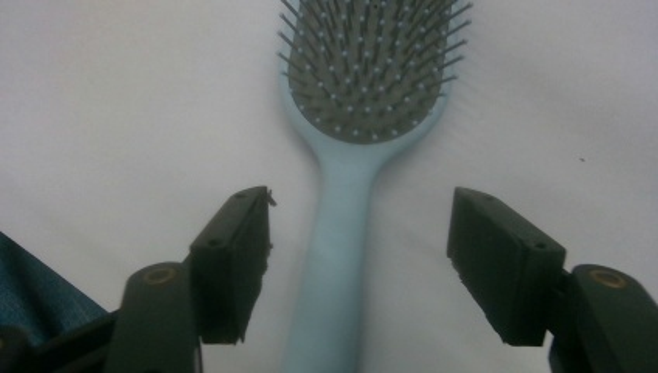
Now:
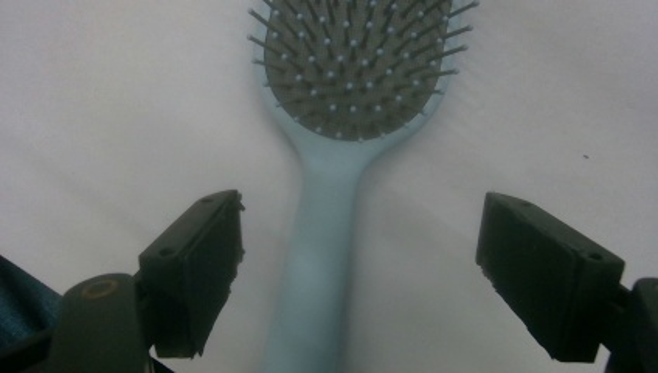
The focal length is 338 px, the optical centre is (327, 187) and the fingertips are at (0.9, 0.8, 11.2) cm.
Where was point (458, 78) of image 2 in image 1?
[459, 90]
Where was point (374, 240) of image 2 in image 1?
[388, 241]
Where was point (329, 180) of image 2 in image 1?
[345, 180]
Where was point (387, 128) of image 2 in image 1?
[397, 131]
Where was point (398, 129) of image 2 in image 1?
[407, 133]
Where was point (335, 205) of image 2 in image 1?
[352, 204]
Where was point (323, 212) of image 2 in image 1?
[340, 210]
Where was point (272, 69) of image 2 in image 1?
[294, 79]
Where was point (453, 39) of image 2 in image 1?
[452, 53]
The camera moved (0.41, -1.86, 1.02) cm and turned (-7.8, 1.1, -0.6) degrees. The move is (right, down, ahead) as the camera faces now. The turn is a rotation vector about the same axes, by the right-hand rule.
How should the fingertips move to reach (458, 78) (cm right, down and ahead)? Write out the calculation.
Same point in image 1: (459, 90)
Lens distortion: small
Corrected for the turn = (459, 90) rotated by (7.8, -1.1, 0.6) degrees = (459, 40)
Shift in y = 40 - 78 = -38 px
Pixels from centre = 40 - 187 = -147 px
Depth = (focal length · move down - pixels from centre · move ahead) / shift = (338 · (-1.86) - (-147) · 1.02) / (-38) = (-628.68 - (-149.94)) / (-38) = -478.74 / (-38) = 12.6 cm
Right of the camera = (x - centre x) · depth / focal length = (458 - 327) · 12.6 / 338 = 4.9 cm
Down from the camera = (y - centre y) · depth / focal length = (78 - 187) · 12.6 / 338 = -4.1 cm
Offset = (right, down, depth) - fingertips = (4.9, -4.1, 12.6) - (0.9, 0.8, 11.2) = (4.0, -4.9, 1.4) cm
Would the fingertips close on that exact spot? no
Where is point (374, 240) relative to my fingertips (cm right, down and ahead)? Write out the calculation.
Same point in image 1: (388, 241)
Lens distortion: small
Corrected for the turn = (388, 241) rotated by (7.8, -1.1, 0.6) degrees = (380, 195)
Shift in y = 195 - 240 = -45 px
Pixels from centre = 195 - 187 = 8 px
Depth = (focal length · move down - pixels from centre · move ahead) / shift = (338 · (-1.86) - 8 · 1.02) / (-45) = (-628.68 - 8.16) / (-45) = -636.84 / (-45) = 14.2 cm
Right of the camera = (x - centre x) · depth / focal length = (374 - 327) · 14.2 / 338 = 2.0 cm
Down from the camera = (y - centre y) · depth / focal length = (240 - 187) · 14.2 / 338 = 2.2 cm
Offset = (right, down, depth) - fingertips = (2.0, 2.2, 14.2) - (0.9, 0.8, 11.2) = (1.1, 1.4, 3.0) cm
Would the fingertips close on that exact spot? no
